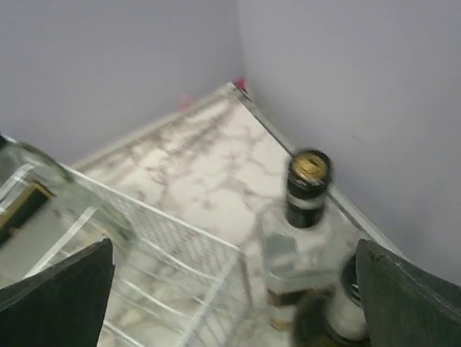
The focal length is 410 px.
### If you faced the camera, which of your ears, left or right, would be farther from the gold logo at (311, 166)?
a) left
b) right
b

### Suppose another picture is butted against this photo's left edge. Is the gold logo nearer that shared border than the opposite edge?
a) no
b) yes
a

